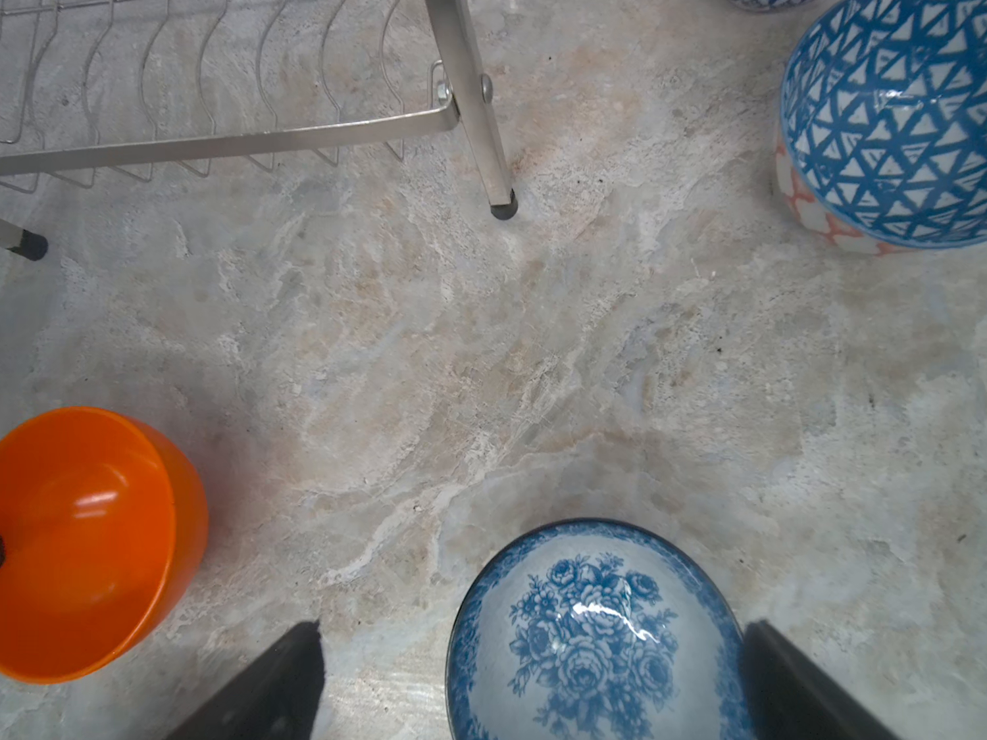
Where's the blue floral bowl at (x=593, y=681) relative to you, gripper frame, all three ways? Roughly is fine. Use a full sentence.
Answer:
In gripper coordinates, the offset from the fingertips to the blue floral bowl at (x=593, y=681) is 32 millimeters right, 122 millimeters down and 69 millimeters forward.
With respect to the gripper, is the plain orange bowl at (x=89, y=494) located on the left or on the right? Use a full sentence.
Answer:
To bring the tool in line with the plain orange bowl at (x=89, y=494), nudge it left.
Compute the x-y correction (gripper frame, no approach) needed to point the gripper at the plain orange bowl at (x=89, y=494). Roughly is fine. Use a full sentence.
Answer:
The alignment correction needed for the plain orange bowl at (x=89, y=494) in the gripper's frame is 240 millimeters left and 67 millimeters down.
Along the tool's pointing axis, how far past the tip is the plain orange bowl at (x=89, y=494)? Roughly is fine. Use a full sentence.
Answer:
The gripper's remaining advance to be level with the plain orange bowl at (x=89, y=494) is 134 millimeters.
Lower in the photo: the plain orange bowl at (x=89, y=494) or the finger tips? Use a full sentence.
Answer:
In the photo, the finger tips appear lower than the plain orange bowl at (x=89, y=494).
